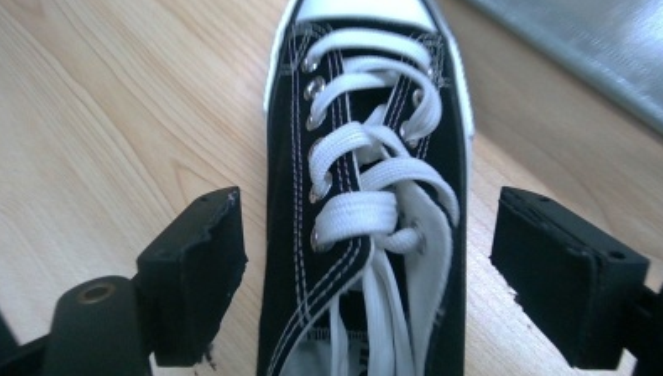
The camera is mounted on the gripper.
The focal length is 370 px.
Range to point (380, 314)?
4.0 in
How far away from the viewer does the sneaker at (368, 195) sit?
4.0 in
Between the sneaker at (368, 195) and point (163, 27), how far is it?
7.3 in
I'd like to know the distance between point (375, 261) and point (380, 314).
0.6 in
